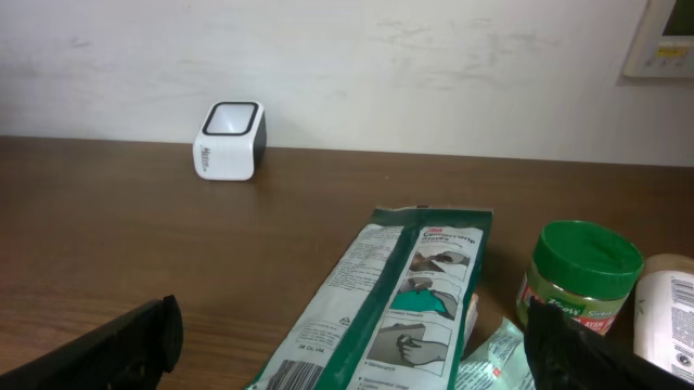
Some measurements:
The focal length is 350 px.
The move that takes the tool tip to the packet @ (374,339), in its own frame, is 2.1 cm to the right, 12.9 cm down and 11.5 cm forward.
Measured at the fingertips, my distance to the green-lidded jar is 22.2 cm.
